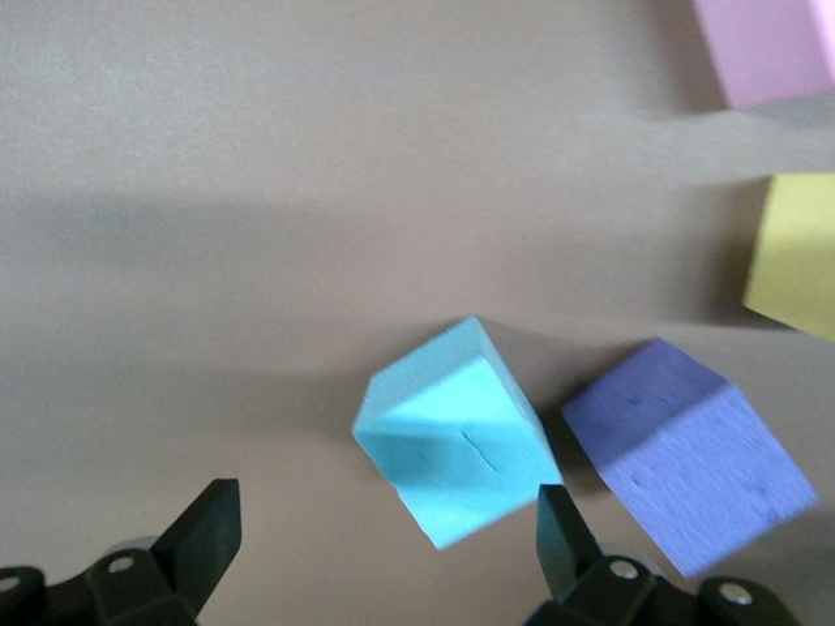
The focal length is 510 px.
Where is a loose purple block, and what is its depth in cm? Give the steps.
Location: (692, 475)
Opposite edges: (623, 504), (751, 407)
Span in the image = √((751 - 623)² + (504 - 407)²) = 161 px
Real span ≈ 5.8 cm
Depth = focal length × real span / span in the image = 510 × 5.8 / 161 = 18.4 cm
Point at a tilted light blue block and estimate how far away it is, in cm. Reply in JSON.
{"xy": [458, 450], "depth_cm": 18.4}
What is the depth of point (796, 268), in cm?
20.0
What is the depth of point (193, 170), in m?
0.22
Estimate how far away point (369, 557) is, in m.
0.27
